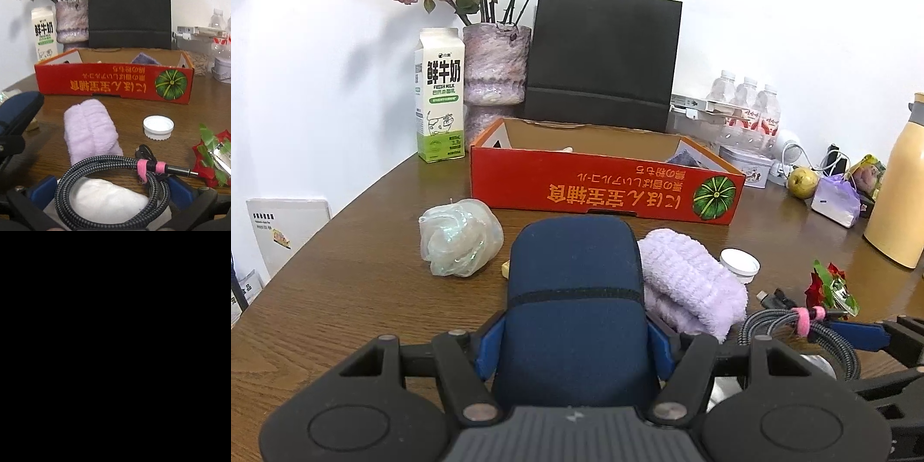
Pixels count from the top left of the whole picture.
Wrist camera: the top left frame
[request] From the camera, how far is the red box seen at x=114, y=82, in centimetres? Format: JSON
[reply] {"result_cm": 34.3}
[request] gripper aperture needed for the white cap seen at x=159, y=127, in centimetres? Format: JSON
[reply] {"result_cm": 3.9}
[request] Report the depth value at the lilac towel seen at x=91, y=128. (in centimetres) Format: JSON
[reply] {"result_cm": 20.2}
